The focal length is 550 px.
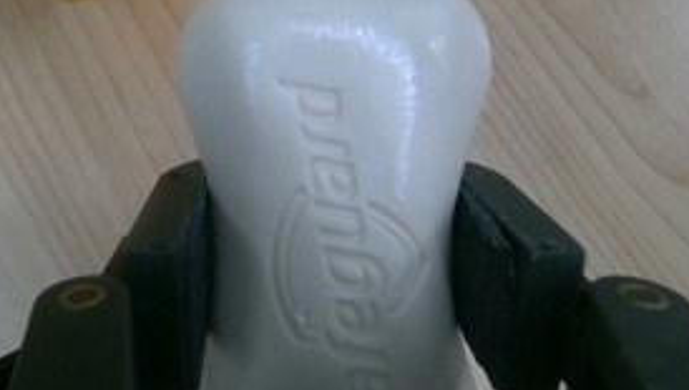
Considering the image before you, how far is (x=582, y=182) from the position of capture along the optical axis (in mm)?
175

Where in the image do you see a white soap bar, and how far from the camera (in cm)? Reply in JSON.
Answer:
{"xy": [335, 202], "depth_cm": 8.1}

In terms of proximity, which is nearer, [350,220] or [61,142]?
[350,220]

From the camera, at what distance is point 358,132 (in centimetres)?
8.0

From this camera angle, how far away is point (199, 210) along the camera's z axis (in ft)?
0.273

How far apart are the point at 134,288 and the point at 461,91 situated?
0.181ft

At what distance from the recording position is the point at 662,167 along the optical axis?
7.04 inches

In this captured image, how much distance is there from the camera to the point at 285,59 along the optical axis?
3.03 inches

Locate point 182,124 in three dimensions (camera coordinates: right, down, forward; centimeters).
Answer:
(-4.8, -2.1, 15.8)

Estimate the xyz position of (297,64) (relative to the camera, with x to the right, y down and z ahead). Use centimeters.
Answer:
(-0.7, -1.9, 7.7)

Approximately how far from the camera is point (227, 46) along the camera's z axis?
7.7 centimetres

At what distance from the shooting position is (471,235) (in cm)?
8.8

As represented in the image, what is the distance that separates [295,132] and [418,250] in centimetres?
2.6

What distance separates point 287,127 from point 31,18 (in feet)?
0.398

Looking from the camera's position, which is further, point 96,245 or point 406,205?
point 96,245

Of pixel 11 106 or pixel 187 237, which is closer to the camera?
pixel 187 237

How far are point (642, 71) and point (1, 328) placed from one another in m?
0.208

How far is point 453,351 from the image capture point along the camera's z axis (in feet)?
0.296
